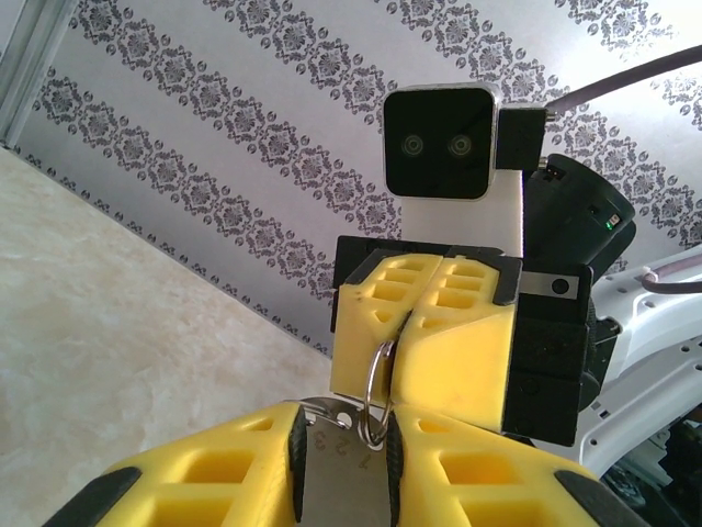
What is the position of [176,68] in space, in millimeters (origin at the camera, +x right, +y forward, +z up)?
(-241, 615, 285)

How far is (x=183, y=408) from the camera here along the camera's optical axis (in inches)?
15.31

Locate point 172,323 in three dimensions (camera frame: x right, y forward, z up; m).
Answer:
(-0.192, 0.483, -0.063)

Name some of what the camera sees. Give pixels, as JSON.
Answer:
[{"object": "keyring", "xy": [378, 384]}, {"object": "flat silvery key", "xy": [340, 472]}]

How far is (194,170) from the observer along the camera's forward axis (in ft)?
2.153

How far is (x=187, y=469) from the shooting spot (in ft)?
0.220

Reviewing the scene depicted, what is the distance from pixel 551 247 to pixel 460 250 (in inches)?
3.72

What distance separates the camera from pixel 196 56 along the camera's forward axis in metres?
0.609

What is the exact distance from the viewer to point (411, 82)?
60.7cm

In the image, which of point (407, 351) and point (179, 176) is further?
point (179, 176)

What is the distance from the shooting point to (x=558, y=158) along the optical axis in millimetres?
231

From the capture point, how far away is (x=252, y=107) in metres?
0.626

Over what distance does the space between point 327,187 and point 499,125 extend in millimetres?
507

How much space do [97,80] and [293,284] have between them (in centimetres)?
41.8

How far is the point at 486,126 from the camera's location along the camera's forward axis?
0.511ft

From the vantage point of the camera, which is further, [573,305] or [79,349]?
[79,349]

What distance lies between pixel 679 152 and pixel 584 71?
0.619 feet
